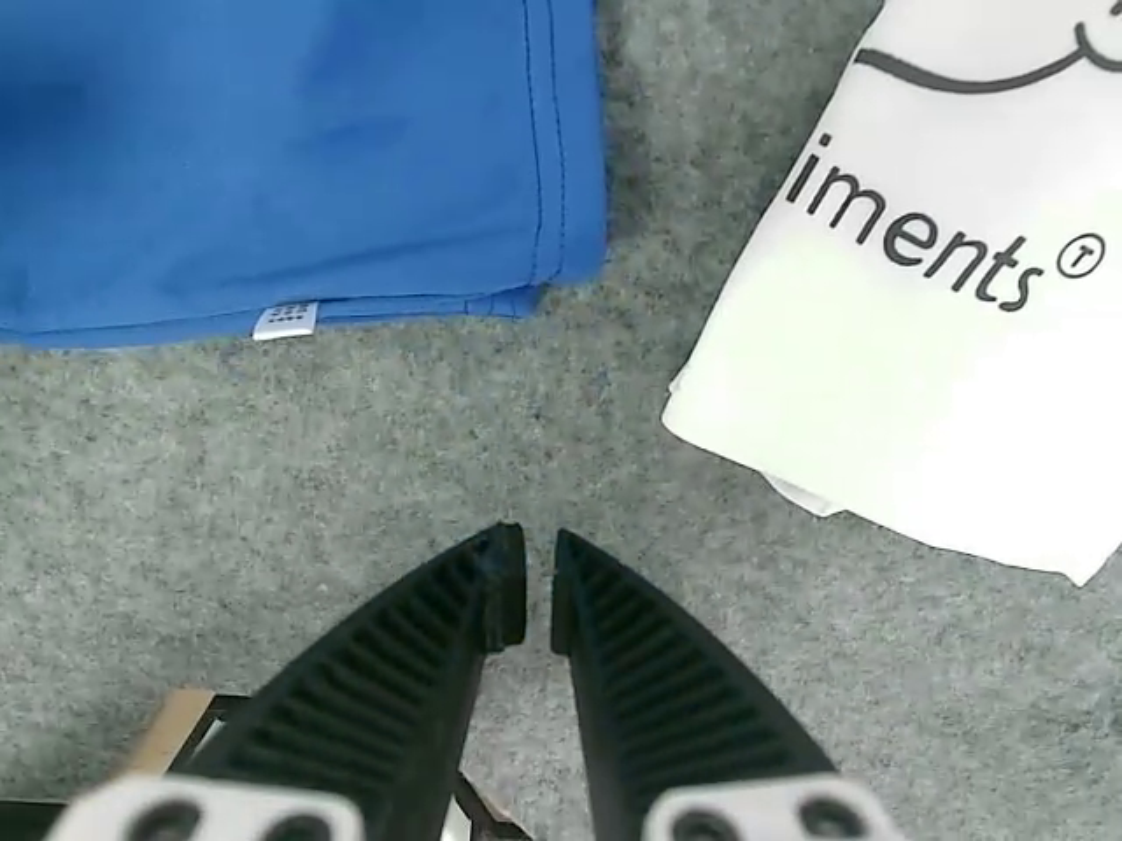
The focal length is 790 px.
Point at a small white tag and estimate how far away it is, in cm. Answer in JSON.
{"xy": [286, 318], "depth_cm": 20.9}
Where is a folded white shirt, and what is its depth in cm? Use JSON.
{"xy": [931, 314], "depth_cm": 20.5}
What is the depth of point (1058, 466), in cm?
21.7
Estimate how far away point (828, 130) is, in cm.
19.0
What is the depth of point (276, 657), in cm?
25.6
